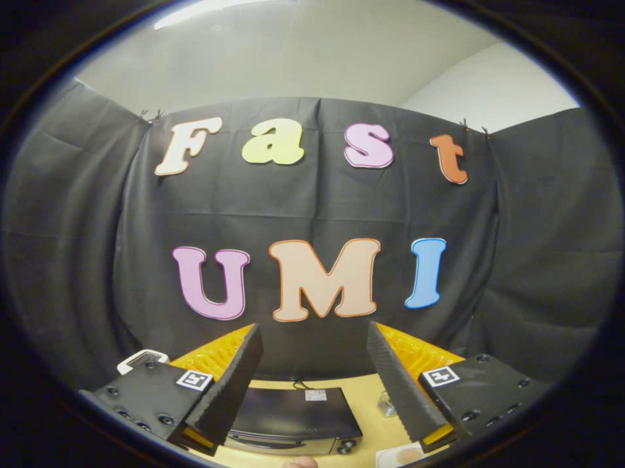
camera to the point at x=489, y=205 distance pls
Tell me briefly.
Answer:
About 71.0 centimeters from the camera.
Let me know the depth of the point at x=157, y=168. Tell me briefly.
Answer:
Looks like 69.1 centimeters.
Checking: how far is the point at x=299, y=327 from my camera right now? Tell me briefly.
Answer:
Roughly 62.9 centimeters from the viewpoint.
Estimate the distance between the camera and the point at x=392, y=247. Answer in a sentence.
Answer:
The camera is 66.9 centimeters from the point at x=392, y=247.
How far back from the lens is the point at x=408, y=296? Answer in a sentence.
Answer:
The depth is 66.5 centimeters.
